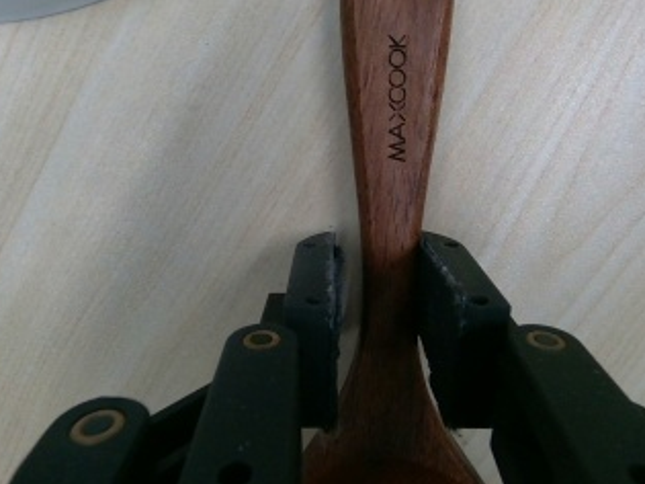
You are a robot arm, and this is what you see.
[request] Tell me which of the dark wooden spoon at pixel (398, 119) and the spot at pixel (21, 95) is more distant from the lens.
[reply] spot at pixel (21, 95)
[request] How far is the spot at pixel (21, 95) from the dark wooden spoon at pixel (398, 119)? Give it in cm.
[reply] 9.0
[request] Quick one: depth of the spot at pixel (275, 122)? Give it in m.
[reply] 0.106
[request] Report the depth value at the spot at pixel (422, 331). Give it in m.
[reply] 0.087
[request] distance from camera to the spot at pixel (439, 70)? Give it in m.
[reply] 0.082
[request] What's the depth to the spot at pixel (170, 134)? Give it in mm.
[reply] 108
